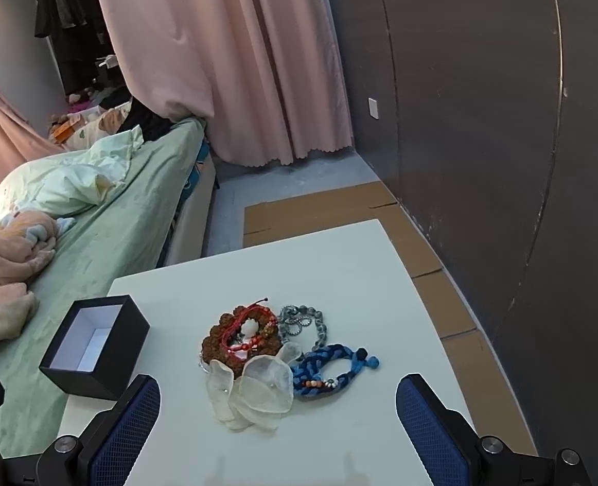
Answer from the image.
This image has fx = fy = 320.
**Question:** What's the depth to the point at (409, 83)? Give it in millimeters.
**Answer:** Roughly 891 mm.

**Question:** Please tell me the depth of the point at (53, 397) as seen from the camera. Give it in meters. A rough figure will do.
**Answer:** 0.28 m.

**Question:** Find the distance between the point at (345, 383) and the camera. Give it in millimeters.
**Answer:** The point at (345, 383) sits about 256 mm away.

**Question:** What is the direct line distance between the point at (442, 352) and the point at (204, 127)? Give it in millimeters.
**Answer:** About 1573 mm, straight-line.

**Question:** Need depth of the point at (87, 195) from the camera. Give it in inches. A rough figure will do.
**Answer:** Roughly 29 in.

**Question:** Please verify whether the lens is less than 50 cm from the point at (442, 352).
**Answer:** Yes.

